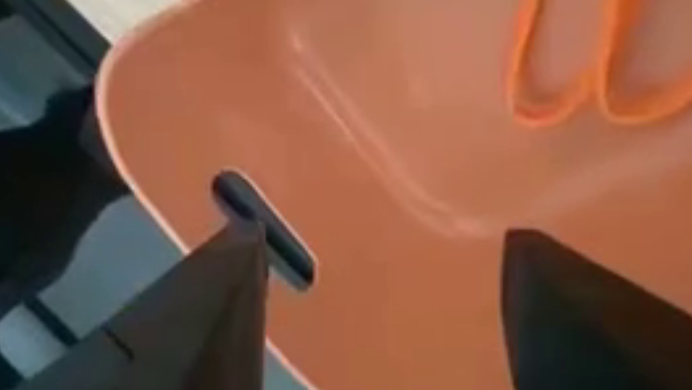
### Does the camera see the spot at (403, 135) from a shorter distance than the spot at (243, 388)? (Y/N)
N

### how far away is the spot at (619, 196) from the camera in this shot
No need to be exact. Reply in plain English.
About 19 centimeters from the camera.

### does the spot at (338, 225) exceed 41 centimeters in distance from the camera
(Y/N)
N

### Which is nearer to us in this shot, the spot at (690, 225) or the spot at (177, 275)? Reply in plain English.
The spot at (177, 275).

